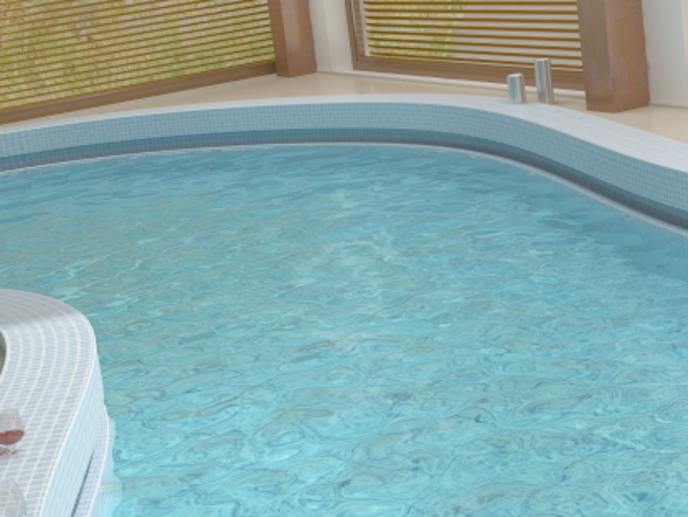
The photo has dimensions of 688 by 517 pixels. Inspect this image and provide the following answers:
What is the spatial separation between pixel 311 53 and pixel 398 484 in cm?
973

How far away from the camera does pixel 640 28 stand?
9.74 metres

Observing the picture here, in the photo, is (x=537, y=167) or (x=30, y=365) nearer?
(x=30, y=365)

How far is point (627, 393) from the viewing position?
541cm

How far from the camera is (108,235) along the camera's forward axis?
923 cm

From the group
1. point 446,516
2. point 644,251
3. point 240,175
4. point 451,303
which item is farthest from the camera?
point 240,175

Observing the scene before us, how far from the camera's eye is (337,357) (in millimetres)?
6216

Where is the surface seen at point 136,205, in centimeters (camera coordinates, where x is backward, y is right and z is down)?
(-1009, -144, -37)

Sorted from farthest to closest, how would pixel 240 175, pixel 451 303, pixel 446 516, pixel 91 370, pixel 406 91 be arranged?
pixel 406 91, pixel 240 175, pixel 451 303, pixel 91 370, pixel 446 516

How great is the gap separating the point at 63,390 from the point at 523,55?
24.6 feet

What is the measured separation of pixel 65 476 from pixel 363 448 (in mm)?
1137

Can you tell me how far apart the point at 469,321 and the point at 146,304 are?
5.97 ft

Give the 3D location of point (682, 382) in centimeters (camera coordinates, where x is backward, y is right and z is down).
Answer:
(-546, 122, 45)

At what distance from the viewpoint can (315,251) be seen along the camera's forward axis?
8107 millimetres

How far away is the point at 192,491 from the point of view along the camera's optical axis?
4.97 meters

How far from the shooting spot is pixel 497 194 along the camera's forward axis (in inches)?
354

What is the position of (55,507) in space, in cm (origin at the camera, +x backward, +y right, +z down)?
(-430, -85, 73)

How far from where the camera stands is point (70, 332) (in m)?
5.82

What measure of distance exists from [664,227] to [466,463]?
313cm

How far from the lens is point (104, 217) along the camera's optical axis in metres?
9.82

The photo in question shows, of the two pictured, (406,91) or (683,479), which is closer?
(683,479)

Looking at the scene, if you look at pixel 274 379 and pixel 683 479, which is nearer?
pixel 683 479

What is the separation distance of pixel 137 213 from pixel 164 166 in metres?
1.83
